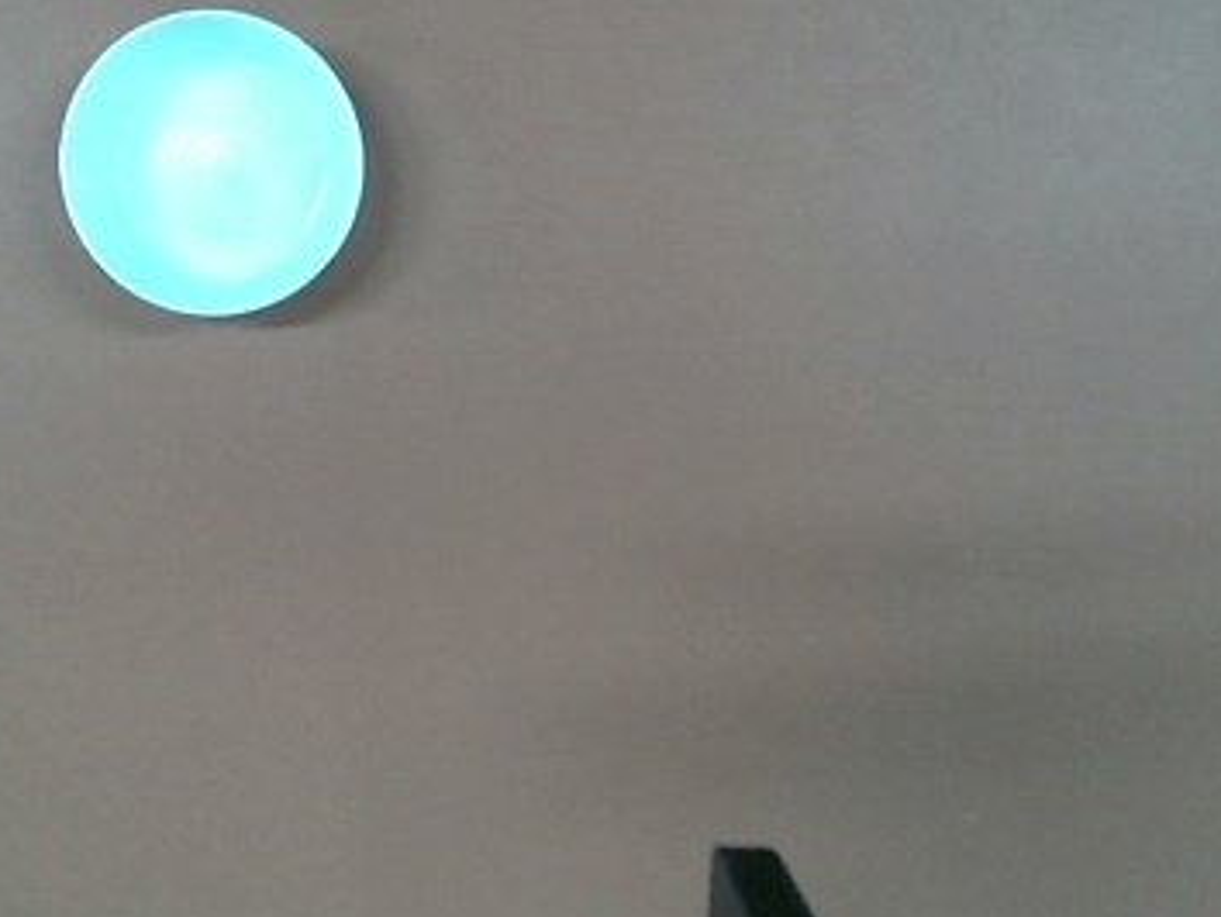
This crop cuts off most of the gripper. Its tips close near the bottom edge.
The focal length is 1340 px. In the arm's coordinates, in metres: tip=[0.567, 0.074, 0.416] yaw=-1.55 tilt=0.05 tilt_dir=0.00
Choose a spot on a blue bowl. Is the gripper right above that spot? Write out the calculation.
Blue bowl: at (212, 167)
Spot straight below the gripper: (385, 465)
Gap right in the image ≈ -0.070 m
Gap up in the image ≈ 0.128 m
Image right, in the arm's axes = (cos(yaw), sin(yaw)) = (cos(-1.55), sin(-1.55)) = (0.021, -1.000)
Image up, in the arm's axes = (-sin(yaw), cos(yaw)) = (1.000, 0.021)
Move = gap right × image right + gap up × image up = -0.070 × (0.021, -1.000) + 0.128 × (1.000, 0.021) = (0.127, 0.073) m
New position = tip + move = (0.567, 0.074) + (0.127, 0.073) = (0.694, 0.147) m
Distance to move = √(0.127² + 0.073²) = 0.146 m
Lined up (within 0.02 m)? 0.146 ≥ 0.02, so no
